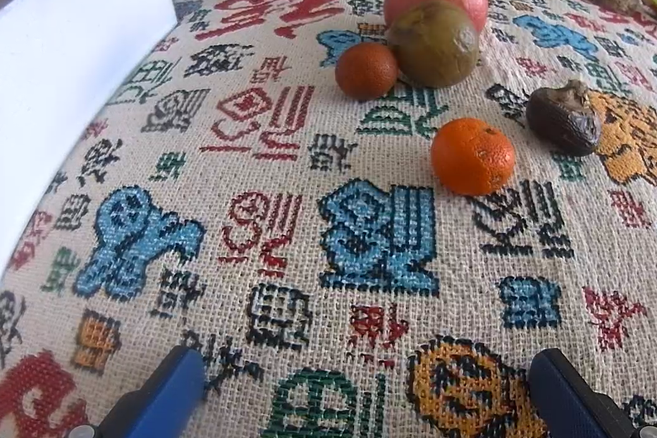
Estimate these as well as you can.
To set a sponge in the opposite half of the image from the green-brown round fruit at <434, 40>, should the robot put it in the left or right half?
Left.

If this image loads line by line from the top down, which of the tangerine at <472, 157> or the green-brown round fruit at <434, 40> appears on screen first?
The green-brown round fruit.

If someone accidentally deleted half the image and the tangerine at <472, 157> survived, which half went, left or right?
Left.

Viewed in portrait after a clockwise quarter-turn, does the green-brown round fruit at <434, 40> lie toward the bottom or top?
Bottom.

